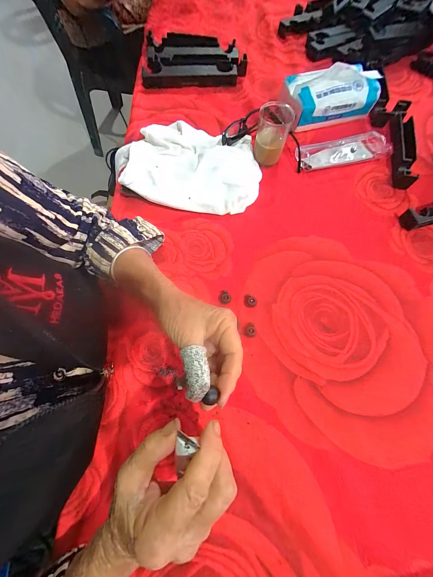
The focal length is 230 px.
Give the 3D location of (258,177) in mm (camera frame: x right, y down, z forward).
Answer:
(72, -189, 387)

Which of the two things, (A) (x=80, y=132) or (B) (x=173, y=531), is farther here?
(A) (x=80, y=132)

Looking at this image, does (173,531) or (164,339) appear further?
(164,339)

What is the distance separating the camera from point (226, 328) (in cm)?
22.0

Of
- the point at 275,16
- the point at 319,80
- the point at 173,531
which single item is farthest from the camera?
the point at 275,16

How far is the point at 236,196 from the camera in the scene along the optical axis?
363mm

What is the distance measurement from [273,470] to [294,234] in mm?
320

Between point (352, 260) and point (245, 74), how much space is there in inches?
18.33

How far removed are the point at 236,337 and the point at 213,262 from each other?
16.2cm

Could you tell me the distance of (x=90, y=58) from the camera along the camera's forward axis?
28.46 inches

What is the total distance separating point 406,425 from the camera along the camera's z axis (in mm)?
270

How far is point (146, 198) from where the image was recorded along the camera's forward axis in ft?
1.193

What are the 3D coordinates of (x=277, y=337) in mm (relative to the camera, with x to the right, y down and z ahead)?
(85, 67, 314)

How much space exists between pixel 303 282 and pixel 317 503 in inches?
10.29

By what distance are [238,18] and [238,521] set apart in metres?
0.935

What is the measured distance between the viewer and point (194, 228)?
0.367 metres

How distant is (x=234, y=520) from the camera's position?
0.243 metres

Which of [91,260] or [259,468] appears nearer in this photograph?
[259,468]

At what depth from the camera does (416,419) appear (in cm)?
27.2

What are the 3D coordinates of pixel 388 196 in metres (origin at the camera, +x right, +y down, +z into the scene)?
(0.295, -0.158, 0.390)

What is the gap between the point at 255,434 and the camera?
0.879 ft

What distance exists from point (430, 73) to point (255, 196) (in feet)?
1.720

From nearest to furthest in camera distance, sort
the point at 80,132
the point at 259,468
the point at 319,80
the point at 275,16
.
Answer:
the point at 259,468 < the point at 319,80 < the point at 275,16 < the point at 80,132
